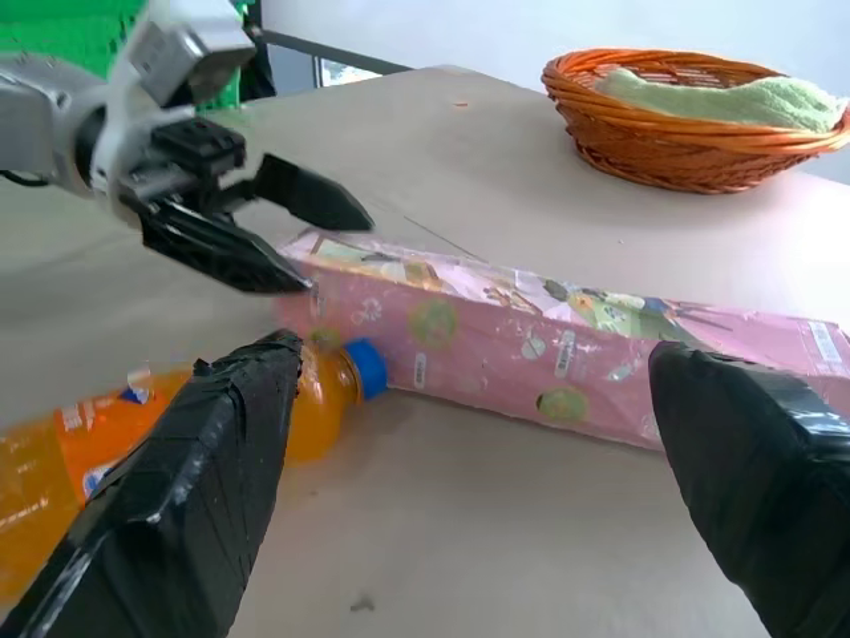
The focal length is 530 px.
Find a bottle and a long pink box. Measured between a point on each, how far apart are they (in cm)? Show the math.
Bottle: at (57, 455), depth ~ 18.1 cm
Long pink box: at (538, 348), depth ~ 22.9 cm
Difference across the image ~ 18.2 cm
Depth difference = 22.9 - 18.1 = 4.8 cm
Total distance = sqrt(difference across the image**2 + depth difference**2) = sqrt(18.2**2 + 4.8**2) = 18.8 cm
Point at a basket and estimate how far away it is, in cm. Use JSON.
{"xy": [639, 145], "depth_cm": 44.5}
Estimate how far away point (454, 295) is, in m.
0.232
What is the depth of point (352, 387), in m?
0.232
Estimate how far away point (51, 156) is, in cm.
25.9
